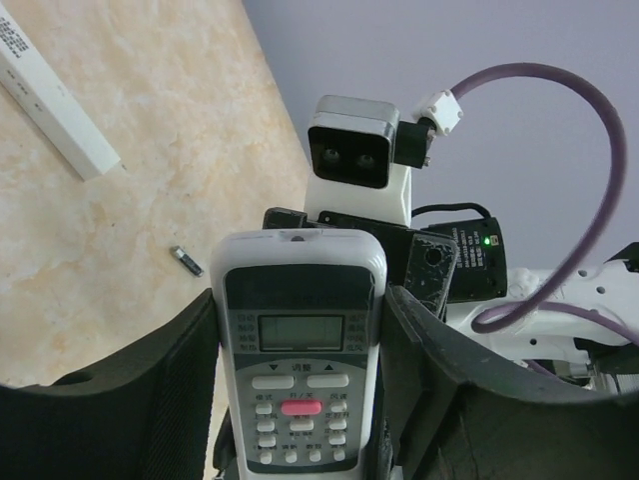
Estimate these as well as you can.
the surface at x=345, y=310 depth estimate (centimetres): 13.4
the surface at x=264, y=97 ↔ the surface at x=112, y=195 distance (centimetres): 34.8
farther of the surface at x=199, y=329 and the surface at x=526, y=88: surface at x=526, y=88
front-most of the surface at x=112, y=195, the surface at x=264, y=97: surface at x=112, y=195
